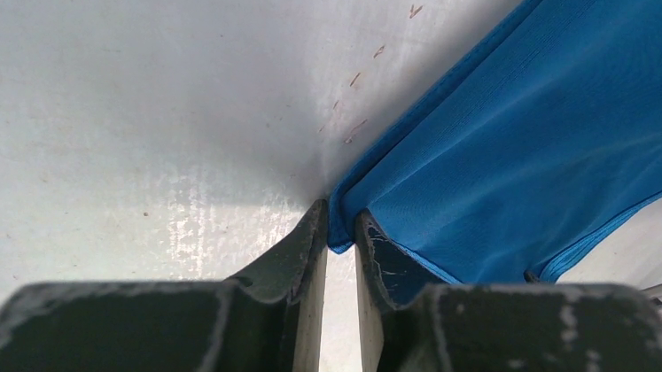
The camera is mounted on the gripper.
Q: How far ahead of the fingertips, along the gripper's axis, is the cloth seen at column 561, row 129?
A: I'd say 45 millimetres.
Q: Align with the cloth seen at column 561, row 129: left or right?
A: That's right.
